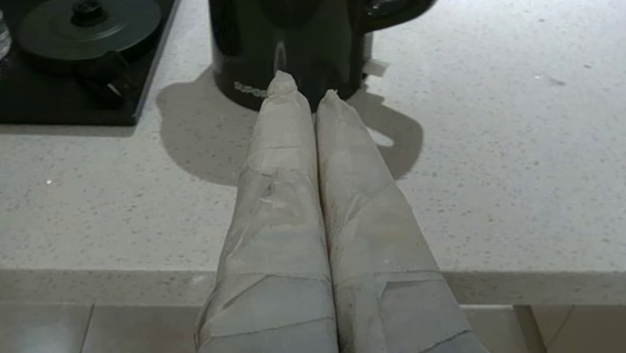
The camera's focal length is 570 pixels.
What's the distance to pixel x=501, y=10 from the camera position?
(A) 4.7 inches
(B) 23.6 inches
(C) 8.0 inches
(D) 13.8 inches
=> (B)
quick check: pixel x=613, y=131 or pixel x=487, y=238 closer to cam?
(A) pixel x=487, y=238
(B) pixel x=613, y=131
=> (A)
Estimate the camera's range to pixel x=121, y=235.
(A) 14.5 inches
(B) 25.3 inches
=> (A)
For my depth test, please say which of pixel x=147, y=342 and pixel x=419, y=38 is the farther object.
(A) pixel x=419, y=38
(B) pixel x=147, y=342
=> (B)
What's the z-distance of pixel x=17, y=232 from the camera?
(A) 20.5 inches
(B) 10.1 inches
(C) 14.4 inches
(D) 7.0 inches
=> (C)
